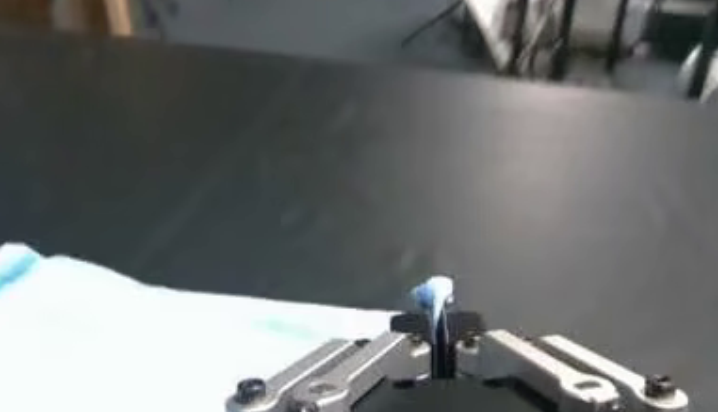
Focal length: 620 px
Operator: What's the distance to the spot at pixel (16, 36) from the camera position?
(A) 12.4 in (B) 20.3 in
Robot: B
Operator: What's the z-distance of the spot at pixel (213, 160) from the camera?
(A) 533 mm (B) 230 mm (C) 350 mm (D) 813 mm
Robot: C
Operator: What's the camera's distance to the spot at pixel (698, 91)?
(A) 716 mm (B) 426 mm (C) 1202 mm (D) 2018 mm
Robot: D
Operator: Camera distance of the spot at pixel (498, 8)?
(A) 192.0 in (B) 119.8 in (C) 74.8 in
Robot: B
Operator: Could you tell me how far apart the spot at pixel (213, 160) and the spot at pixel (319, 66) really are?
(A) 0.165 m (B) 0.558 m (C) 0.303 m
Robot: A
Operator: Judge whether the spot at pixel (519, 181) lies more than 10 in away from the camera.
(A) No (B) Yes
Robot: B
